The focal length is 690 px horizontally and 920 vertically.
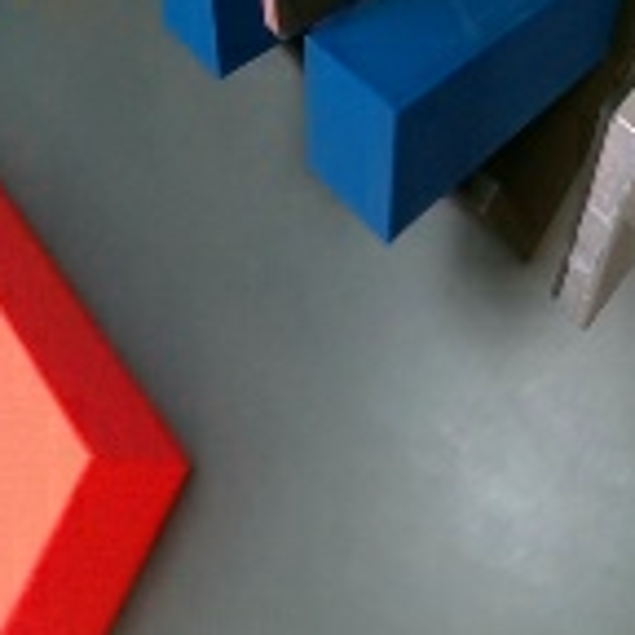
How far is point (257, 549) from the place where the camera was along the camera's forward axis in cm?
25.7

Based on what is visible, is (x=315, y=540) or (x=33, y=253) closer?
(x=315, y=540)

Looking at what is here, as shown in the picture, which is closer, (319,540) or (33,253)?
(319,540)

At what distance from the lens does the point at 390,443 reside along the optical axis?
0.778ft

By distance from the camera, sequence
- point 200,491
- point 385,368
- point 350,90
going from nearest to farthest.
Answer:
point 350,90, point 385,368, point 200,491

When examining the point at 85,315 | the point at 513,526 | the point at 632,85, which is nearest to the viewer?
the point at 632,85

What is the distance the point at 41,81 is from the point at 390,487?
0.245 m

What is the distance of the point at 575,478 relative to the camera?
205mm

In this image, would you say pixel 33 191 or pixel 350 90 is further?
pixel 33 191

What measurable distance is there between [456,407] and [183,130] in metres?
0.156

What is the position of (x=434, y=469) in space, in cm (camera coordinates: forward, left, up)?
(22.8, -3.9, -3.8)

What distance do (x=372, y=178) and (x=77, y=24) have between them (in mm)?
248

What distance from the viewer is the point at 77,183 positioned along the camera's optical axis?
1.098ft

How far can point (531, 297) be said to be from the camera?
22.0cm

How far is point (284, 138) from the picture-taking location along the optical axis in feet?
0.913

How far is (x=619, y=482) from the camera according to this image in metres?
0.199

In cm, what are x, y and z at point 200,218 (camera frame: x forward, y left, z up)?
(29.4, 4.8, 3.1)

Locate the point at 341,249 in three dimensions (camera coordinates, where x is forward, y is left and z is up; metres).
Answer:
(0.258, -0.009, 0.019)

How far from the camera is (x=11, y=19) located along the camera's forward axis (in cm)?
38.1

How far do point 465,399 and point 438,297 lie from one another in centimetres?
2.8

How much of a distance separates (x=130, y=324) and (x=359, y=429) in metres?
0.116

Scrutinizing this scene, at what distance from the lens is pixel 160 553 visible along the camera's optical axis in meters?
0.278

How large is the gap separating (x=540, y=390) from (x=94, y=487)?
5.79 inches
